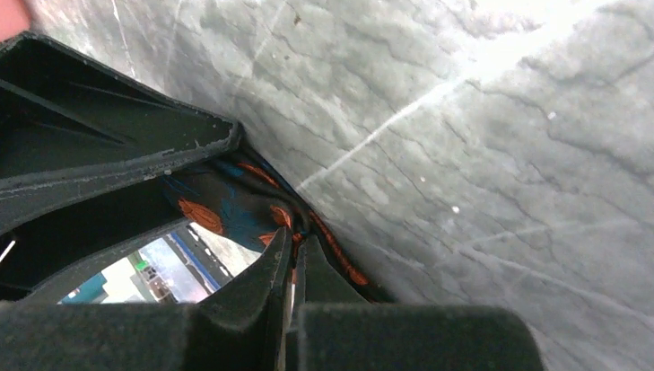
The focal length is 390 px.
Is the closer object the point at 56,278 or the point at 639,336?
the point at 639,336

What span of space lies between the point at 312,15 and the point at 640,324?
0.093 m

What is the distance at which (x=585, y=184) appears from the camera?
0.222ft

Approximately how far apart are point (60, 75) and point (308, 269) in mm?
118

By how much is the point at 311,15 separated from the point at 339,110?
0.024 m

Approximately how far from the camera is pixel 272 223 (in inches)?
5.80

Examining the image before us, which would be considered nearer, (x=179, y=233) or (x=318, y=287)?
(x=318, y=287)

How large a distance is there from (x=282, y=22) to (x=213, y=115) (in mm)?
55

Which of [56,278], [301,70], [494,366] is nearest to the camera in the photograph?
[494,366]

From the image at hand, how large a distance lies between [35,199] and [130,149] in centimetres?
3.1

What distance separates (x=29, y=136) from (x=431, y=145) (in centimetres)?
12.8

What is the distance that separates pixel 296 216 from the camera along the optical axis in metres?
0.145

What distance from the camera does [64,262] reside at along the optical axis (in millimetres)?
144

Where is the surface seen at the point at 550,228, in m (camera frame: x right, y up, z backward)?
(0.044, -0.008, -0.077)

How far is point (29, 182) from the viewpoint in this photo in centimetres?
10.9

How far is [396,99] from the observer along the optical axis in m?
0.087

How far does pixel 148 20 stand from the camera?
0.159 m

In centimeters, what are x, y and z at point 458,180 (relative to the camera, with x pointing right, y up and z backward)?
(2.9, 0.1, -8.7)

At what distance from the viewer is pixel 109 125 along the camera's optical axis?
132 mm

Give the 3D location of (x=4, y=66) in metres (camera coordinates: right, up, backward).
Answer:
(-0.105, 0.039, -0.122)

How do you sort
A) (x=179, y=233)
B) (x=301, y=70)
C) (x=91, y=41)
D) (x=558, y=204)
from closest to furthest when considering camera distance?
1. (x=558, y=204)
2. (x=301, y=70)
3. (x=91, y=41)
4. (x=179, y=233)

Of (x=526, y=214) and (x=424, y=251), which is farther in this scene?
(x=424, y=251)

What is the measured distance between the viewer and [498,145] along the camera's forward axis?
76 millimetres
